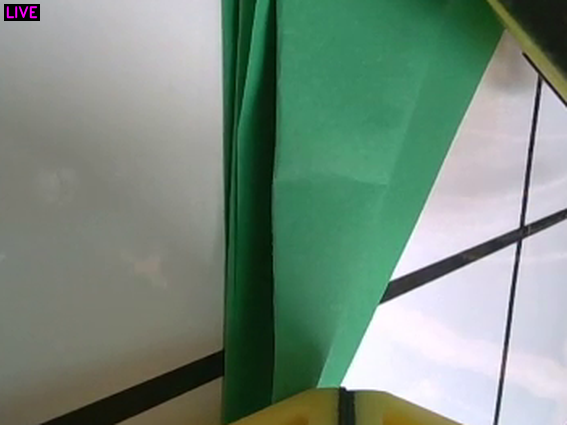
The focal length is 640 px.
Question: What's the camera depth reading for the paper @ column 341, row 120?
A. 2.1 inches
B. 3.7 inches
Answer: B.

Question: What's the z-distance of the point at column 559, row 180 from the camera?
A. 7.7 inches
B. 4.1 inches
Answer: A.

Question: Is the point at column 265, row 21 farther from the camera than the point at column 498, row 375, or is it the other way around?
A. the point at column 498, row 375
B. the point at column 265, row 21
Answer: A.

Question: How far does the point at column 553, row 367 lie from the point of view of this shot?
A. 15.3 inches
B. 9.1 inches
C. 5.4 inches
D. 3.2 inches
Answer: B.

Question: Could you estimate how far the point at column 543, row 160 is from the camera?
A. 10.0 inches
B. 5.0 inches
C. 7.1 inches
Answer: C.

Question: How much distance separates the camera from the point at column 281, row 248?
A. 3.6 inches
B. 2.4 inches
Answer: A.

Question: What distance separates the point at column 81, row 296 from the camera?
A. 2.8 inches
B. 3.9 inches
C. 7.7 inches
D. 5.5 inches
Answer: A.

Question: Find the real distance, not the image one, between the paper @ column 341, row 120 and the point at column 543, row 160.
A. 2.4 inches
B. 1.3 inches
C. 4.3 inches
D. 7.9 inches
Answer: C.

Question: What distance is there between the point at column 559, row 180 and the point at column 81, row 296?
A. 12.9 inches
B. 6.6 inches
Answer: B.

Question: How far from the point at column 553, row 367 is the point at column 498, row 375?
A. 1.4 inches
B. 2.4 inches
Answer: B.

